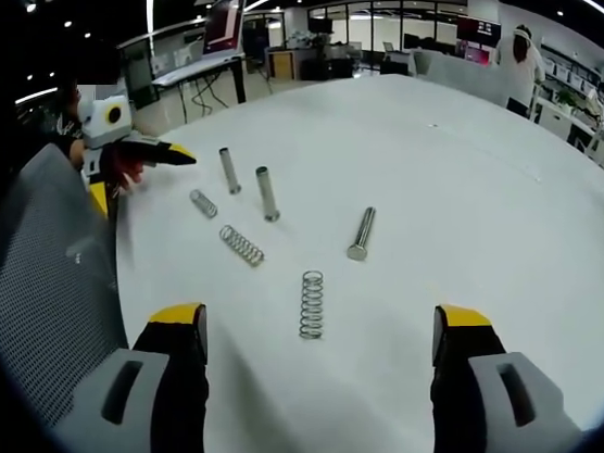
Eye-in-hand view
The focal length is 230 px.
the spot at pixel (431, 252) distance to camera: 7.5 inches
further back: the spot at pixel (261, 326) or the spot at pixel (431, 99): the spot at pixel (431, 99)
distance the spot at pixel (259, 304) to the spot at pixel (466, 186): 11.6 inches
